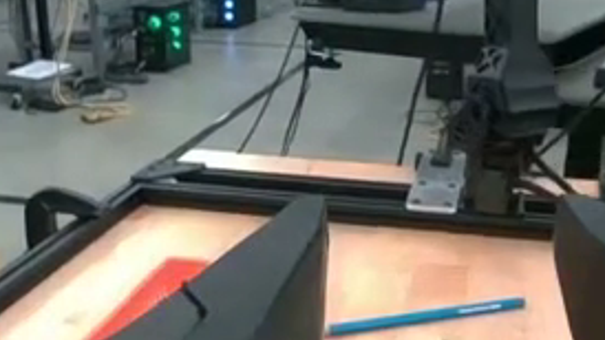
**Question:** Work out how much farther the surface at [118, 56] lies from the camera than the surface at [149, 155] does. Tell me briefly.
**Answer:** Around 5.2 ft deeper.

**Question:** does the camera sit more than 7 ft from the surface at [45, 67]
**Answer:** Yes

**Question:** is the surface at [217, 182] further away than 1.4 ft from cam
**Answer:** Yes

**Question:** closer to camera: the surface at [475, 299] or the surface at [153, 69]? Answer in a sentence.
**Answer:** The closer one is the surface at [475, 299].

**Question:** How far away does the surface at [190, 96] sit from the point where this was shot? Tell me briefly.
**Answer:** Estimated at 14.7 ft.

**Question:** What is the Euclidean distance between the surface at [190, 96] and the surface at [118, 56]? Answer in a sentence.
**Answer:** They're about 3.0 ft apart.

**Question:** What distance separates the surface at [475, 299] from the surface at [45, 67]? Tell me briefly.
**Answer:** Somewhere around 14.0 ft.

